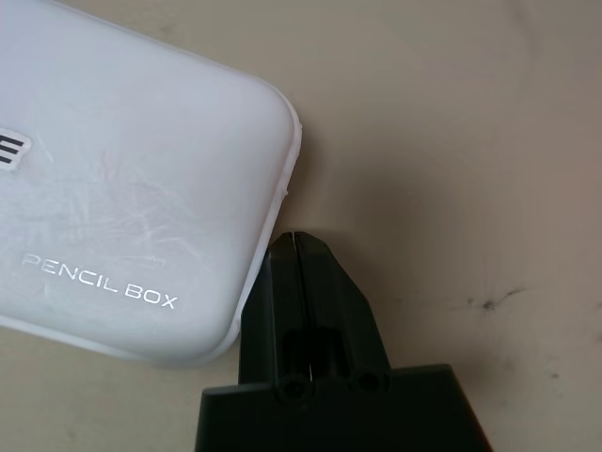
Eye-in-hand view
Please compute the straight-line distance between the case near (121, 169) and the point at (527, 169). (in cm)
It comes to 16.3 cm.
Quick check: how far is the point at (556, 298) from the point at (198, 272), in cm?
Close to 14.9 cm.
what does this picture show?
a black gripper with its fingers together beside a scuffed white pencil box on a beige surface.
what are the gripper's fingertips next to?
they're next to the right edge of the white box.
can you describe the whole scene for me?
a white, rounded box with 'pencil box' printed on it in shiny letters lies on a beige surface, partly cut off at the left. a black gripper reaches in from the bottom with its fingertips close to the box's edge. the surface is mostly bare, with a few dark marks on the right.
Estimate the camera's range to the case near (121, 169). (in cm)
Close to 12.0 cm.
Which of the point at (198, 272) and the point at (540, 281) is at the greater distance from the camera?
The point at (540, 281) is more distant.
